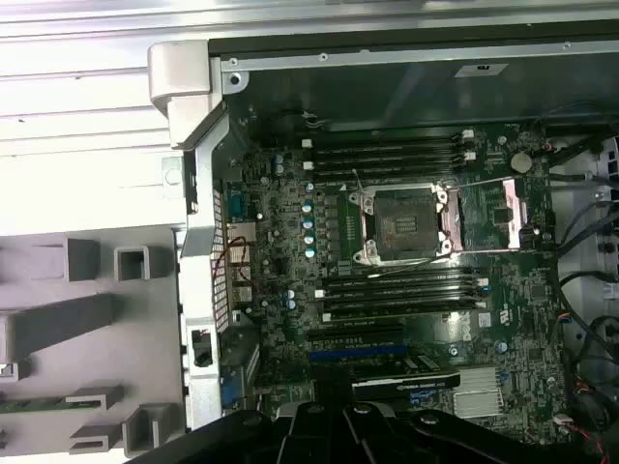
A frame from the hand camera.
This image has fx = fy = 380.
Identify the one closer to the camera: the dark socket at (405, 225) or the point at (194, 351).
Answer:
The point at (194, 351)
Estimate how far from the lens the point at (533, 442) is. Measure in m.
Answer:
0.358 m
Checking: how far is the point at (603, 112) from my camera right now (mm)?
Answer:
354 mm
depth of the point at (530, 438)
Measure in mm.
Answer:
357 mm
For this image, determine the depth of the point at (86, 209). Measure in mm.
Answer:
372 mm
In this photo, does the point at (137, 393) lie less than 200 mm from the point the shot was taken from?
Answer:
No
